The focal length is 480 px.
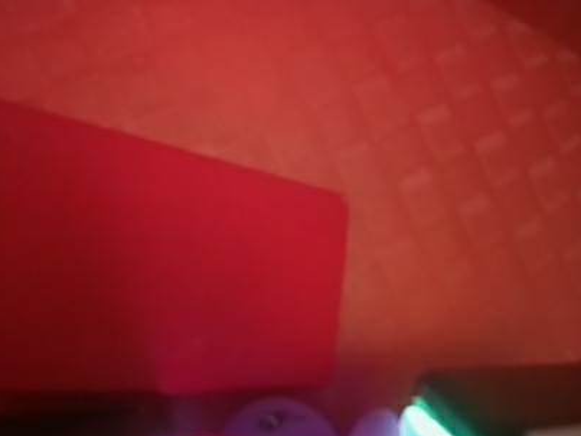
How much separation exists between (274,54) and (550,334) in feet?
0.227

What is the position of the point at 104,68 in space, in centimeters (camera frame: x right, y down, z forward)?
(-2.6, -2.1, 6.8)

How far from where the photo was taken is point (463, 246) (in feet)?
0.264

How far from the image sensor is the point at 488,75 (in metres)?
0.083

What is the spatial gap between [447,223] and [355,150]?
0.066 ft

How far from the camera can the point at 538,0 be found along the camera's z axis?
84 mm

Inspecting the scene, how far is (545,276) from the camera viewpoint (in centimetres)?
8.5

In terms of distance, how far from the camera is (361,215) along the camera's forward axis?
7.5 centimetres

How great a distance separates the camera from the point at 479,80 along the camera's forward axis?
3.26 inches

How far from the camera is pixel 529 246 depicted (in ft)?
0.276

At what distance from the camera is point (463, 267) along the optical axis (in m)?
0.080

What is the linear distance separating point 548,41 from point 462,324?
5.4 cm

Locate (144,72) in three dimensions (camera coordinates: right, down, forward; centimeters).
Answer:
(-2.1, -2.1, 6.9)

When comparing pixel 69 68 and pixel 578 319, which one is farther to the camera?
pixel 578 319

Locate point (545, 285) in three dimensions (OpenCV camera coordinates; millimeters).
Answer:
(47, 12, 85)

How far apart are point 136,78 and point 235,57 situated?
0.015m

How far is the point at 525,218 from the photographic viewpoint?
0.276ft

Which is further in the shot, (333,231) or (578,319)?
(578,319)

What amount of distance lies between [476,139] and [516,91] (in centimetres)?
1.2
